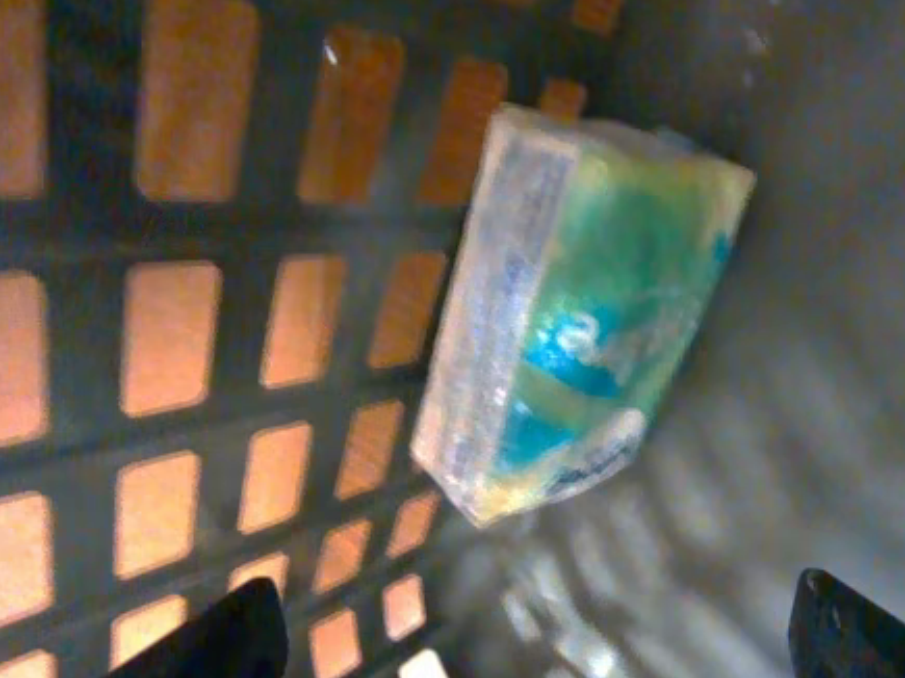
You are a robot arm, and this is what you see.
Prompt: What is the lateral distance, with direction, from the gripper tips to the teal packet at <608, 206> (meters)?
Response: 0.011 meters to the right

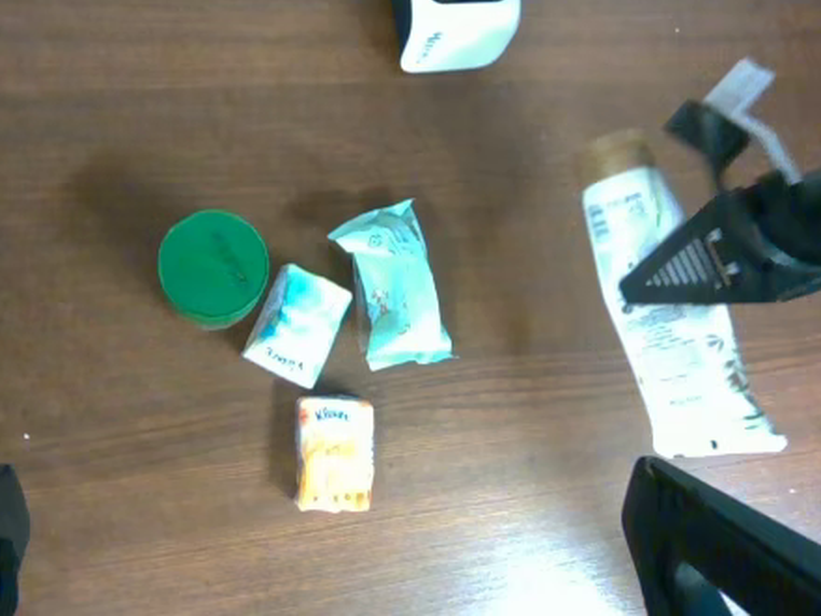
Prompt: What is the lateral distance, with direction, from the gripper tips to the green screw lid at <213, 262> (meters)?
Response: 0.070 meters to the left

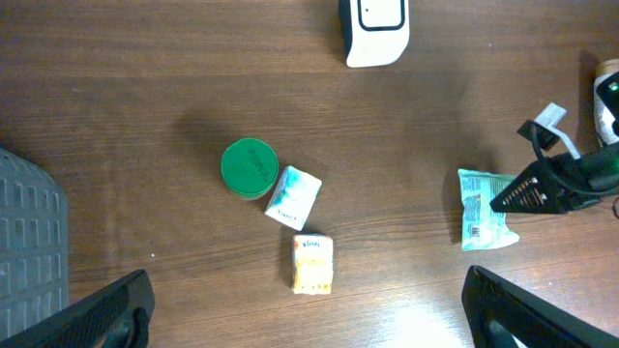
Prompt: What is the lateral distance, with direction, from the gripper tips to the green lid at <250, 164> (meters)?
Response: 0.069 meters to the left

